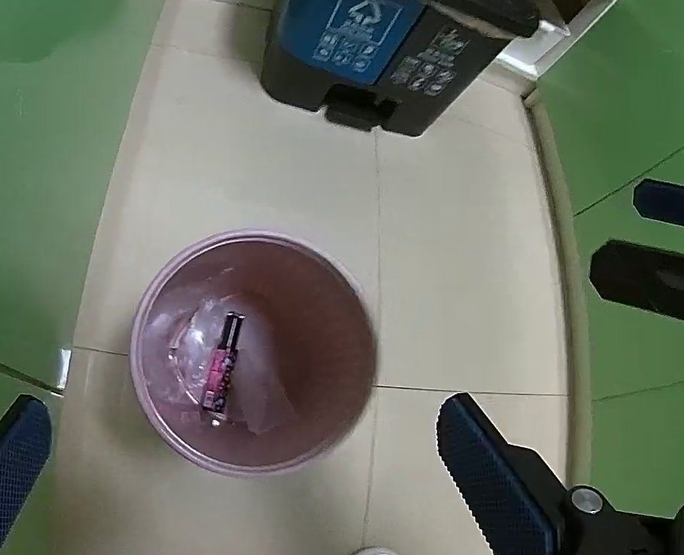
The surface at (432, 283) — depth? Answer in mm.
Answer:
828mm
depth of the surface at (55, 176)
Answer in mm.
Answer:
343mm
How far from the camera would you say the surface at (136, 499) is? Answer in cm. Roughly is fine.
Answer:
54cm
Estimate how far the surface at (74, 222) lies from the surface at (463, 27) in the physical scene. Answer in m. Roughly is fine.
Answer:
0.61m
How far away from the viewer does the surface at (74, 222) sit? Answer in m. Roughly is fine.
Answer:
0.45m
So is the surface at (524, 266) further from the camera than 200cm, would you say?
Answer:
no
